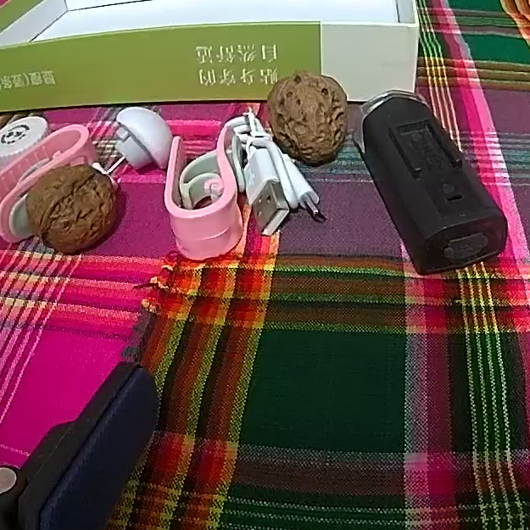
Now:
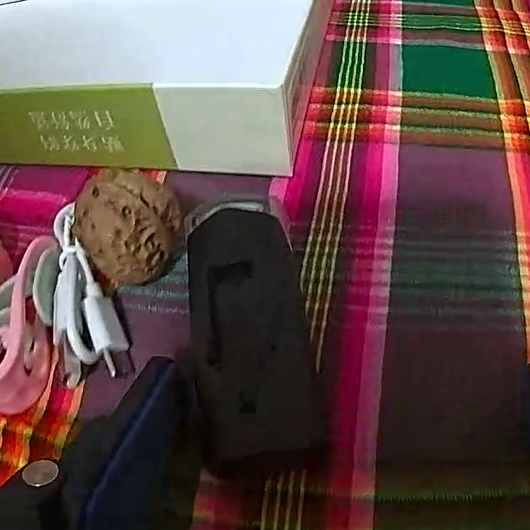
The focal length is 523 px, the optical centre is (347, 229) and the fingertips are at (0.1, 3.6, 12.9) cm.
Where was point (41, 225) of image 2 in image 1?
[197, 139]
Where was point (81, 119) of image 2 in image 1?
[247, 52]
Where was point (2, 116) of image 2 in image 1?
[157, 54]
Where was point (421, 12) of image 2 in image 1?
[468, 15]
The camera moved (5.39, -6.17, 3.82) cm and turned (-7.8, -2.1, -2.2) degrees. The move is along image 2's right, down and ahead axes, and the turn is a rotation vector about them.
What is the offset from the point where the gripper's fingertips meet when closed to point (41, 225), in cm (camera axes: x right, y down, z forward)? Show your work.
Same point in image 1: (197, 139)
Lens distortion: too large to triangulate
Estimated depth: about 15.1 cm
Right of the camera: about -10.1 cm
Down from the camera: about -0.1 cm
Offset = (right, down, depth) - fingertips = (-10.1, -0.1, 15.1) - (0.1, 3.6, 12.9) = (-10.2, -3.7, 2.2) cm
Would the fingertips close on that exact spot? no
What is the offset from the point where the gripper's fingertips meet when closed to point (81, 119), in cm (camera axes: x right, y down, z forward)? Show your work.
Same point in image 1: (247, 52)
Lens distortion: too large to triangulate
Estimated depth: about 14.6 cm
Right of the camera: about -8.3 cm
Down from the camera: about -3.5 cm
Offset = (right, down, depth) - fingertips = (-8.3, -3.5, 14.6) - (0.1, 3.6, 12.9) = (-8.4, -7.1, 1.7) cm
Would the fingertips close on that exact spot? no
